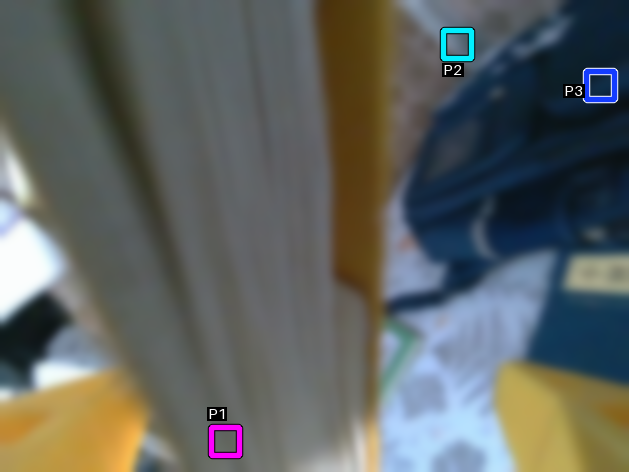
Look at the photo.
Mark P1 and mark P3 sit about 12.5 in from each other.
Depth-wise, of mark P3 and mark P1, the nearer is mark P1.
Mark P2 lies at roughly 31.5 in from the camera.
